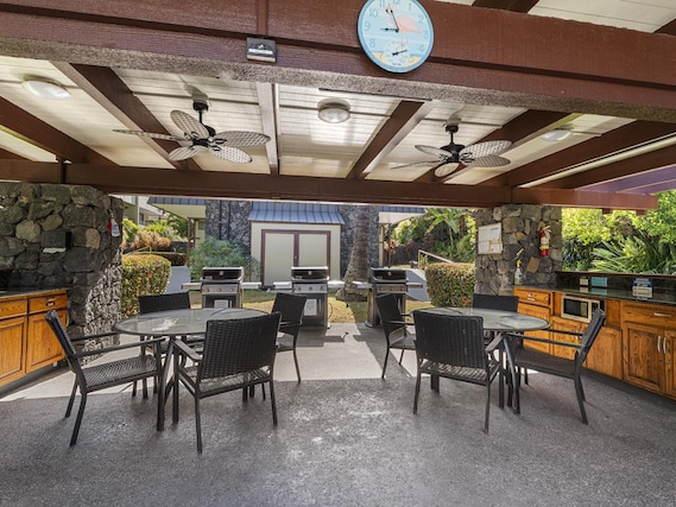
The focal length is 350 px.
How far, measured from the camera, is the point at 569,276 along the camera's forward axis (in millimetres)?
5081

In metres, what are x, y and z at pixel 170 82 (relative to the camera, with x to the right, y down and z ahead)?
(-1.24, -1.27, 2.65)

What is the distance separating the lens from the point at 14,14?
140 centimetres

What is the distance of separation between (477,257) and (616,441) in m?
4.05

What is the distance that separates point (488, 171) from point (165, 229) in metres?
11.8

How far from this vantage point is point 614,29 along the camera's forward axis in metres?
1.73

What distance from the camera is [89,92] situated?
2.44 metres

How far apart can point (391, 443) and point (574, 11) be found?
278 centimetres

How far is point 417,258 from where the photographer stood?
1414 centimetres

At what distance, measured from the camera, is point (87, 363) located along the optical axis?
4229 mm

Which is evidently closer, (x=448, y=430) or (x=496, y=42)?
(x=496, y=42)

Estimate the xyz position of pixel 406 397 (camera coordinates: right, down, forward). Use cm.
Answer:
(62, 130, 319)

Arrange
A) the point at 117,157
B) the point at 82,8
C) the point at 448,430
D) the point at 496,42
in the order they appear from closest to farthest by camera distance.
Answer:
the point at 82,8 → the point at 496,42 → the point at 448,430 → the point at 117,157

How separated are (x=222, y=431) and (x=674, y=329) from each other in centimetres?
372

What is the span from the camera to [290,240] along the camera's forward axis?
11.6 metres

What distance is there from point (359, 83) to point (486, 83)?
24.2 inches

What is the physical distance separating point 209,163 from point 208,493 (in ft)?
12.3

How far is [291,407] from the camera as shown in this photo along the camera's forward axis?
298 centimetres

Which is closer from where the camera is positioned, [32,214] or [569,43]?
[569,43]

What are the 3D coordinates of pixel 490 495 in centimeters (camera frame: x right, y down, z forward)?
(82, 130, 188)

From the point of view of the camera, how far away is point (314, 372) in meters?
3.91

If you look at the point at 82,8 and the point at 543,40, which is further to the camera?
the point at 543,40

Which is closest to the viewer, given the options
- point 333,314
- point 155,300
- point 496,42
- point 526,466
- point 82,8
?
point 82,8
